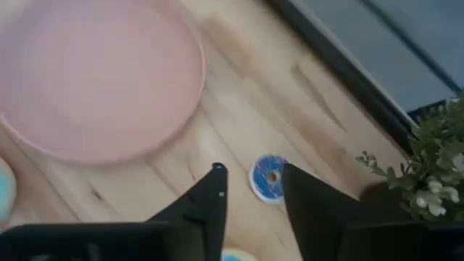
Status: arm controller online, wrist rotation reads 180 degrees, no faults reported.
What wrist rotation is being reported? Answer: 180 degrees
What's the approach-axis offset to the small dark-blue donut near (270, 177) from the fingertips? Use a full sentence. Answer: The approach depth from the fingertips to the small dark-blue donut near (270, 177) is about 122 millimeters.
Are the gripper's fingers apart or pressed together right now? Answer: Apart, so it's open
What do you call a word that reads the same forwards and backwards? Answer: A palindrome
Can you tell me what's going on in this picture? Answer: A black gripper is held above a wooden surface, with a small blue and white ring-shaped item near its fingers. A round pink dish lies to the upper left, and a leafy plant with pale flowers is on the right. A grey surface with a dark edge fills the upper right corner.
To get the small dark-blue donut near (270, 177) straight ahead of the gripper, up or down in its camera view? Use a full sentence. Answer: For the fingers to point right at the small dark-blue donut near (270, 177), the wrist-cam view says move down.
Test item: indicate whether the small dark-blue donut near (270, 177) is located left or right of the gripper. Use a full sentence. Answer: The small dark-blue donut near (270, 177) is positioned to the gripper's right.
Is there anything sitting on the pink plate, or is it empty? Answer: The part of the pink plate in view is empty.
